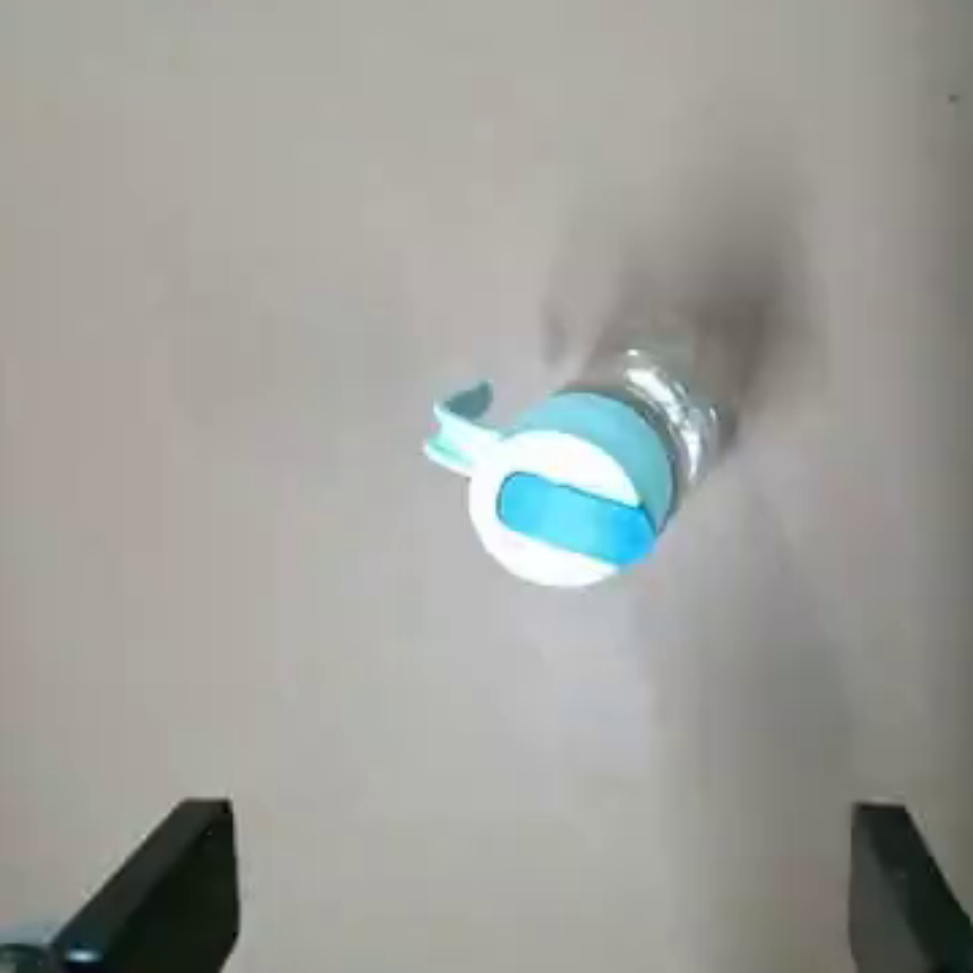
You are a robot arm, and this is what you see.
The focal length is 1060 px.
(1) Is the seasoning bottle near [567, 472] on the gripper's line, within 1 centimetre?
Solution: no
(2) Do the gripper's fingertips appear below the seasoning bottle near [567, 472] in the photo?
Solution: yes
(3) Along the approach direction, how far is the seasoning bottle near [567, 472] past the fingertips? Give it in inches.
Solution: 7.9
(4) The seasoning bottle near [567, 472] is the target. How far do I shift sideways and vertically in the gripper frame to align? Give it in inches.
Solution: left 0.3; up 1.1
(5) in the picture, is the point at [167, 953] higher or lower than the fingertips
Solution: lower
